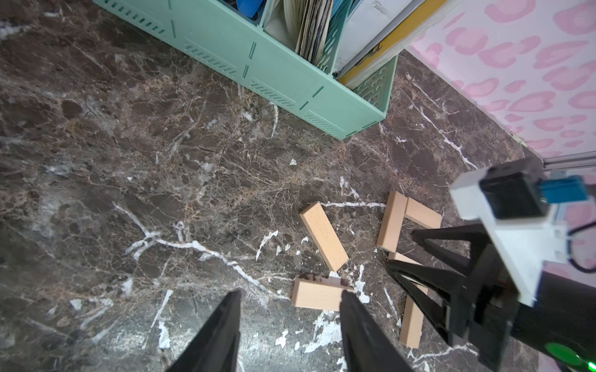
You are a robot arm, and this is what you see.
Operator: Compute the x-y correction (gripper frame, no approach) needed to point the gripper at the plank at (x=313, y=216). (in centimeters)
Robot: You'd move 2.9 cm right and 7.4 cm down.
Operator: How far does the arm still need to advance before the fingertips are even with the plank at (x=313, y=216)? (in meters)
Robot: 0.172 m in the pointing direction.
